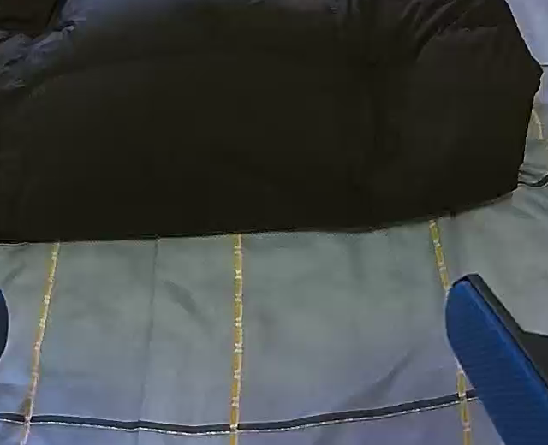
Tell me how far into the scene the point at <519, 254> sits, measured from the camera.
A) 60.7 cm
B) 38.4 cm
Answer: B
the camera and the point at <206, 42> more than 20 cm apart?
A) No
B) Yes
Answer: B
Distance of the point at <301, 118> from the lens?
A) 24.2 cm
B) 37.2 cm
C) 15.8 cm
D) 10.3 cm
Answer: B
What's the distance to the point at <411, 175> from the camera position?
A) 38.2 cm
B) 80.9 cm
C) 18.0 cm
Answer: A
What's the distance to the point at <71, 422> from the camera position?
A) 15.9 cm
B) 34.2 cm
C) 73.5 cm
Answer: B
